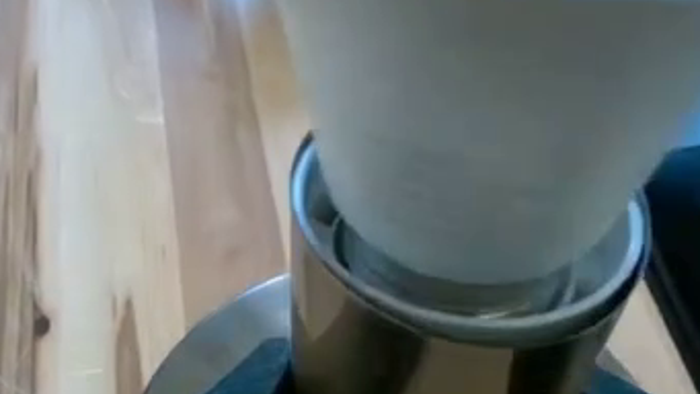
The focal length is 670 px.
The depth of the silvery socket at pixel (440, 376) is 6.8 centimeters.
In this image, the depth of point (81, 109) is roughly 29.3 centimeters.
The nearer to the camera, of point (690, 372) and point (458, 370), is point (458, 370).
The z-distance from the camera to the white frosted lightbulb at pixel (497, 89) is 4.9 centimeters.
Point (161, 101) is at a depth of 31.0 centimeters.
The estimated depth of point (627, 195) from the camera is 6.1 centimeters.
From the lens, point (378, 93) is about 5.3 centimeters away.
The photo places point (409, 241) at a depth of 6.4 centimeters.
